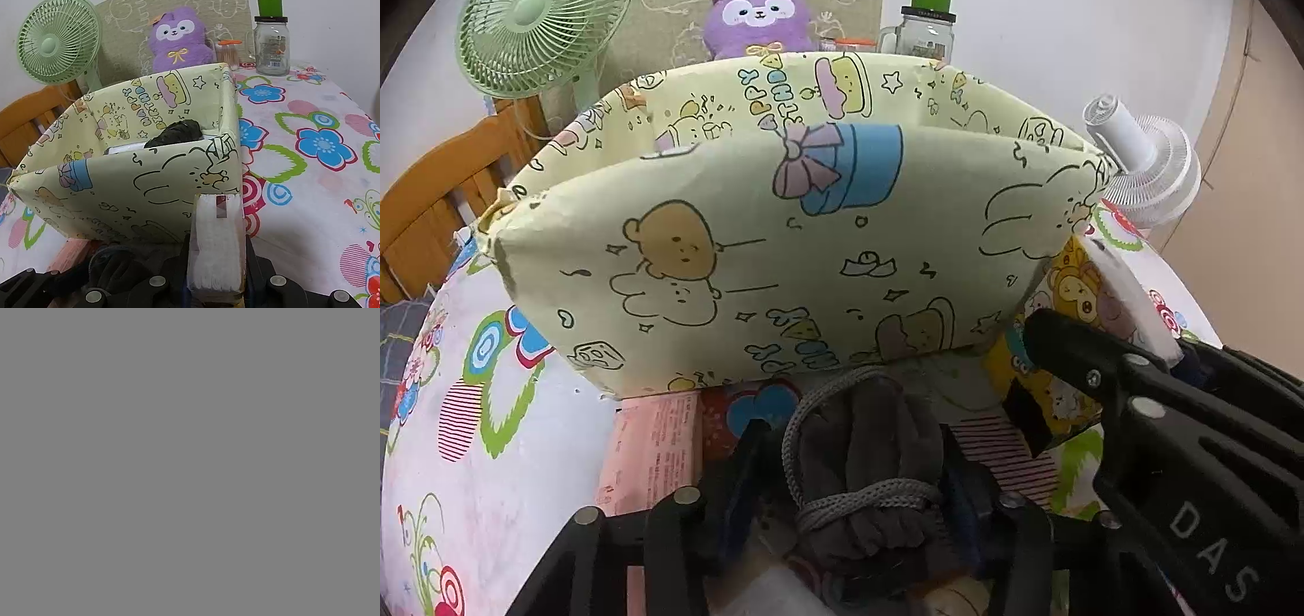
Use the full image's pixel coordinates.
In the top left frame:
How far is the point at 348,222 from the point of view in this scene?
0.14 m

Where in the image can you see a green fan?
[55, 41]

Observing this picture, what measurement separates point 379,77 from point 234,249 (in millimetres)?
780

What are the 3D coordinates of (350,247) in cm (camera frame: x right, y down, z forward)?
(13.0, 7.2, 12.1)

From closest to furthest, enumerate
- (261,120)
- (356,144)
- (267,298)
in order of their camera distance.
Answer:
1. (267,298)
2. (356,144)
3. (261,120)

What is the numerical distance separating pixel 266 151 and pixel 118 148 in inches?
7.80

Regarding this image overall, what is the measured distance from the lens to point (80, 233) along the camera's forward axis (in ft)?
0.57

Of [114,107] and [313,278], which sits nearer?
[313,278]

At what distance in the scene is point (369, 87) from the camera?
48.8 cm

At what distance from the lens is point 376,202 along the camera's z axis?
14.2 centimetres

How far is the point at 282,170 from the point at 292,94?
0.20m

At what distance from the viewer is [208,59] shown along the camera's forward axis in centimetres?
44.9

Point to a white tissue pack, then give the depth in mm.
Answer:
(218,247), 82 mm

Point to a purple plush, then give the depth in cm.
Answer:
[181, 41], 42.5 cm

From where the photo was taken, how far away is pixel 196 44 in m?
0.43

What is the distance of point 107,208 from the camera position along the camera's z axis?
132 mm

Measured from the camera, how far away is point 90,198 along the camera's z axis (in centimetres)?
12.8

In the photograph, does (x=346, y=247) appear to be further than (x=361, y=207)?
No

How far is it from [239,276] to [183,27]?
1.644 ft

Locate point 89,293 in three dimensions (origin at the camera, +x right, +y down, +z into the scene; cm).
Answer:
(-4.3, 5.3, 6.3)

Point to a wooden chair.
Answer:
(21,119)
